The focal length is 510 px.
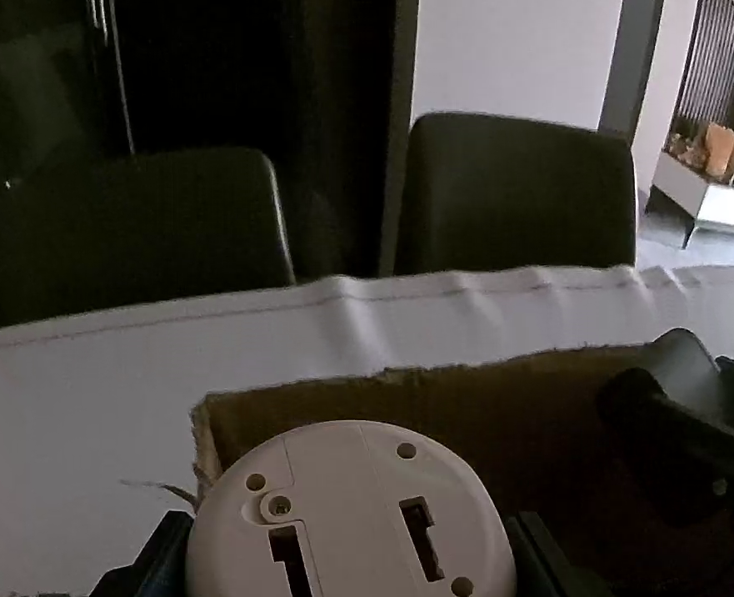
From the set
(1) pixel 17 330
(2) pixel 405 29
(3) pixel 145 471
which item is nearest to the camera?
(3) pixel 145 471

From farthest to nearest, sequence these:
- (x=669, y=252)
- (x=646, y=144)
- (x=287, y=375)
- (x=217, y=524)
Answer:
(x=646, y=144), (x=669, y=252), (x=287, y=375), (x=217, y=524)

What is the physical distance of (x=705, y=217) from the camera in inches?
84.84

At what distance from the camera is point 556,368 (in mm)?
216

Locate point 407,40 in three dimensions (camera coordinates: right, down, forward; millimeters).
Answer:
(101, -632, 1134)

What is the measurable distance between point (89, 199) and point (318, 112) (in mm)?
1034

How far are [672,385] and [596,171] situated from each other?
2.214ft

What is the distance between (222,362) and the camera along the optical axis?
0.42m

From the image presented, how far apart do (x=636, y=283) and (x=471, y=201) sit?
0.827 ft

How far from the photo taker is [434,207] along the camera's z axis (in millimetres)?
695

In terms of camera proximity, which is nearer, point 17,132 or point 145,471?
point 145,471

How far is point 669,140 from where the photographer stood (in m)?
2.35

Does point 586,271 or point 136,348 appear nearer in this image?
point 136,348

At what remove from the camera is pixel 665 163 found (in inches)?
91.52

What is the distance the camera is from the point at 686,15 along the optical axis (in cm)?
196.5

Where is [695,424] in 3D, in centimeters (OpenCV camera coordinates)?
(8.4, 2.8, 10.8)

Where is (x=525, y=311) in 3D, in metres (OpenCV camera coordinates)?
(0.158, 0.010, 0.498)

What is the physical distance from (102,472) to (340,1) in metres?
1.32

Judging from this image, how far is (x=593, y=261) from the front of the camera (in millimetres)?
734

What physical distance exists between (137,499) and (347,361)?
0.667ft

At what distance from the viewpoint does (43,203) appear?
47.6 cm

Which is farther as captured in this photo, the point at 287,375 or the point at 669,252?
the point at 669,252

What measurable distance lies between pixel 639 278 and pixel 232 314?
1.556 ft
